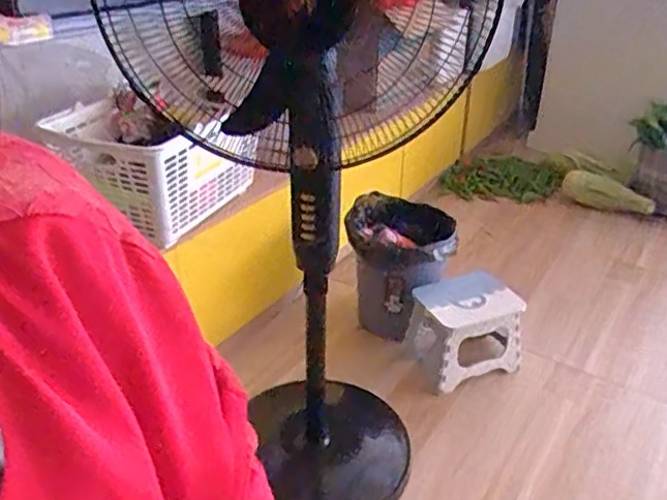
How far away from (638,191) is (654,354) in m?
0.60

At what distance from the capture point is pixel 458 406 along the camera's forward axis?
1.45m

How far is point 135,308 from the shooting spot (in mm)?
277

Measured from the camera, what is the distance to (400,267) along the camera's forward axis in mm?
1508

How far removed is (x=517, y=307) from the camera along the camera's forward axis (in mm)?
1406

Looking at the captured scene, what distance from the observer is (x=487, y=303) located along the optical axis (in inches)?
56.97

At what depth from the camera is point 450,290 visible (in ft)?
4.79

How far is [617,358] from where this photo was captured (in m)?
1.71

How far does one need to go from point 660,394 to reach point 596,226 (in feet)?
1.96

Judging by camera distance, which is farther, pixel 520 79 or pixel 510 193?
pixel 520 79

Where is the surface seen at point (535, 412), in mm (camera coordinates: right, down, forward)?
(442, 357, 1402)

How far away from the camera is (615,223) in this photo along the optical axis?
1995 mm

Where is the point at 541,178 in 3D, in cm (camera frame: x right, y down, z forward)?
(70.6, -24.4, 217.5)

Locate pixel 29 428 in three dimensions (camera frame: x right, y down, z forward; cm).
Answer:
(-10.6, 6.2, 22.2)

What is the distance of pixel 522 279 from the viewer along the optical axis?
196.5 centimetres

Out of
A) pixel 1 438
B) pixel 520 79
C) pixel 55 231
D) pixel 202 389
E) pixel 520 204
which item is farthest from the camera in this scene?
pixel 520 79

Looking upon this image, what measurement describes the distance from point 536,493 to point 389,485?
29.0cm

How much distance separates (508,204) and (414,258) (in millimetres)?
740

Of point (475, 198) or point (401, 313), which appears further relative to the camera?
point (475, 198)

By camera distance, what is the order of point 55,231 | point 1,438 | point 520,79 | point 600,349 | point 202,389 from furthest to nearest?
point 520,79 > point 600,349 > point 202,389 > point 55,231 > point 1,438

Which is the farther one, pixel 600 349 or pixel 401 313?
pixel 600 349

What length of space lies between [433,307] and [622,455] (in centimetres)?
47.8

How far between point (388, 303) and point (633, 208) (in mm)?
937
